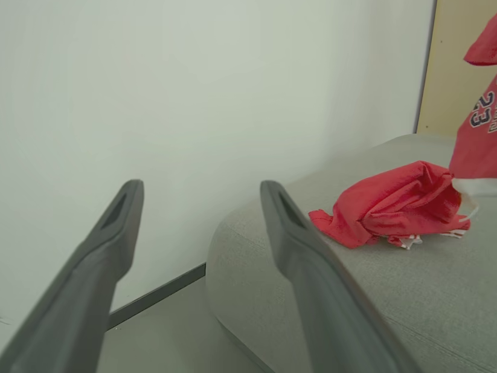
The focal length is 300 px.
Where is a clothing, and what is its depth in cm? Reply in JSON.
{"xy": [392, 204], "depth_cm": 45.3}
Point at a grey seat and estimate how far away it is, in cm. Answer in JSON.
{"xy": [425, 288], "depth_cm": 39.7}
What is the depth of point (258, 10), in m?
0.90
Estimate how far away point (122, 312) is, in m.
0.81
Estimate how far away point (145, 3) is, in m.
0.70
